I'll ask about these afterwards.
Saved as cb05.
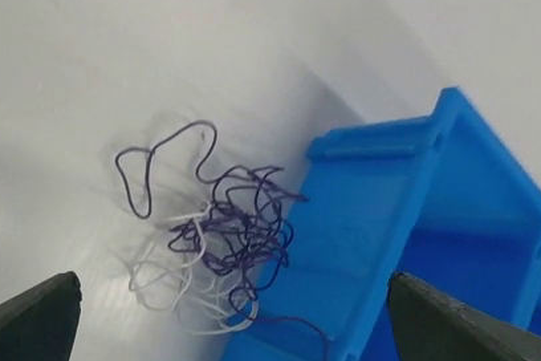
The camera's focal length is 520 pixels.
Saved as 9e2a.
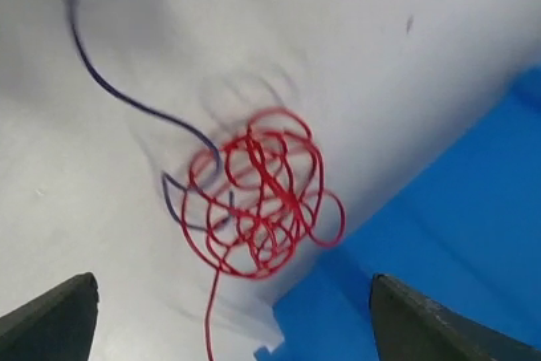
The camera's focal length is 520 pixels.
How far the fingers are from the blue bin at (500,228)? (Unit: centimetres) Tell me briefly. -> Approximately 16 cm.
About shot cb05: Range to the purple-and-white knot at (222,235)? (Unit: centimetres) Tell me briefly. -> Depth: 35 cm.
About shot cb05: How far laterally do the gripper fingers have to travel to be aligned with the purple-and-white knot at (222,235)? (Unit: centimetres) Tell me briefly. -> Roughly 1 cm to the left.
